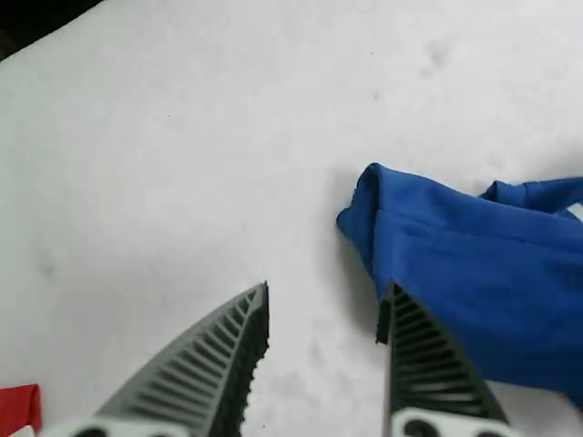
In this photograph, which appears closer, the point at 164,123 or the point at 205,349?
the point at 205,349

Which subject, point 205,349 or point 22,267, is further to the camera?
point 22,267

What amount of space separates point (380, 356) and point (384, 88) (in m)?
0.16

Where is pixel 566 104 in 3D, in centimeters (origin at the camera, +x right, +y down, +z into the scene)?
(15.3, -6.4, 23.1)

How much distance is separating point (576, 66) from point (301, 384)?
239mm

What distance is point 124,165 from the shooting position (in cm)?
26.6

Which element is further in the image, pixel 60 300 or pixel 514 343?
pixel 60 300

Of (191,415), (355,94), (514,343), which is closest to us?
(191,415)

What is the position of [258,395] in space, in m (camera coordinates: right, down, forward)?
(-0.020, 0.102, 0.240)

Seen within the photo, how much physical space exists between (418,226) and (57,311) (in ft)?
0.75

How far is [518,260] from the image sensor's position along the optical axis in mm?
220

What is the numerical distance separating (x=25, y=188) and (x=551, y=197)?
321 mm

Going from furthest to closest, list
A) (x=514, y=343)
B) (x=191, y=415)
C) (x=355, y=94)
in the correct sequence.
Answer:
(x=355, y=94), (x=514, y=343), (x=191, y=415)

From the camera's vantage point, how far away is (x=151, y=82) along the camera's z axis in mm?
269

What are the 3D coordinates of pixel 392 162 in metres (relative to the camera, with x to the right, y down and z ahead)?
(0.059, -0.033, 0.241)

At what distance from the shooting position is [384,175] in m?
0.23

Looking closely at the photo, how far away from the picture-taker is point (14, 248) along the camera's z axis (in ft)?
0.89

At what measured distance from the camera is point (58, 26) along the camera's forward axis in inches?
11.30

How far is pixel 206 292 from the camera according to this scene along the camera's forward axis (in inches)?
9.85

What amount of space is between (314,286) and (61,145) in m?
0.19

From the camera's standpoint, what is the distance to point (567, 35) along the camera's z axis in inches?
9.22

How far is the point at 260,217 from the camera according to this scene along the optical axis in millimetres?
250

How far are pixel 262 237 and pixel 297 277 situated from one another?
0.03 meters
